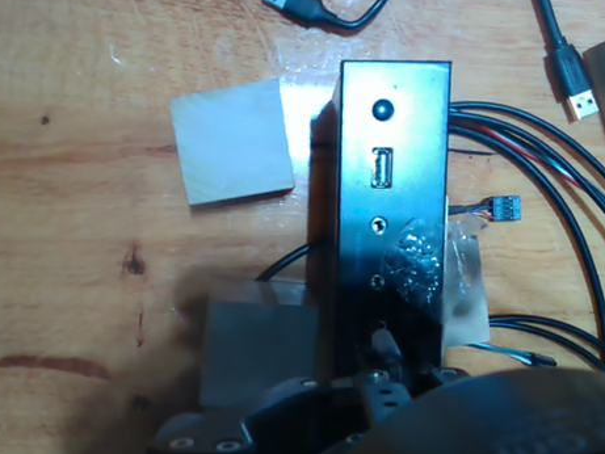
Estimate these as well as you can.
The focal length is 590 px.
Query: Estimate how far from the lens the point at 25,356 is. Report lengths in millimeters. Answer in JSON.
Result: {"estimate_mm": 309}
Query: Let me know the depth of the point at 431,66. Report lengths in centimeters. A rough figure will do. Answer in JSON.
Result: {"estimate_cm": 23}
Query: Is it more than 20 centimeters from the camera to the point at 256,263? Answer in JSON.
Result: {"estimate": true}
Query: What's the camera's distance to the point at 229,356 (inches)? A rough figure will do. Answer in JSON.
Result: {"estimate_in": 10}
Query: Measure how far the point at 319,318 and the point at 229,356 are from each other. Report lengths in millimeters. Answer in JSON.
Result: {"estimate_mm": 42}
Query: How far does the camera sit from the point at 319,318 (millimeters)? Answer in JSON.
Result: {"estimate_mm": 259}
